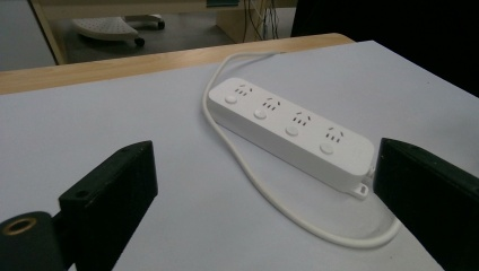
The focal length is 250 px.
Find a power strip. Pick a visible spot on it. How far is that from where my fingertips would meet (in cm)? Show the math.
Where the fingertips would meet: pixel (260, 151), depth ≈ 11.4 cm
Power strip: pixel (331, 153), depth ≈ 25.8 cm
Forward = object depth - fingertip depth = 25.8 - 11.4 = 14.4 cm
Right of the fingertips ≈ 8.7 cm
Down from the fingertips ≈ 1.1 cm
Distance = √(forward² + right² + down²) = √(14.4² + 8.7² + 1.1²) = 16.9 cm
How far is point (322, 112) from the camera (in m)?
0.358
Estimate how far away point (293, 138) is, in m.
0.268
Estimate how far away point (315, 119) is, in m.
0.296
